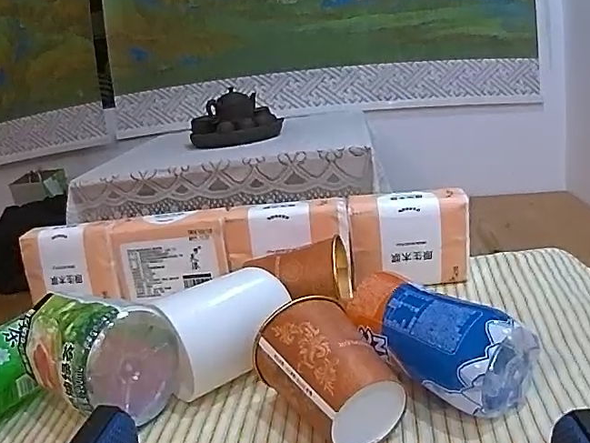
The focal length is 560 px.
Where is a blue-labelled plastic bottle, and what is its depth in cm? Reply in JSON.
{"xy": [454, 346], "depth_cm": 32.4}
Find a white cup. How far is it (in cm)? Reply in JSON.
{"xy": [226, 332], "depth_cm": 37.1}
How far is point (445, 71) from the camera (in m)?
1.780
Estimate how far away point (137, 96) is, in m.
1.799
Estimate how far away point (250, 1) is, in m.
1.695
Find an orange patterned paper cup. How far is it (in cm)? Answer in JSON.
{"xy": [331, 373], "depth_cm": 31.0}
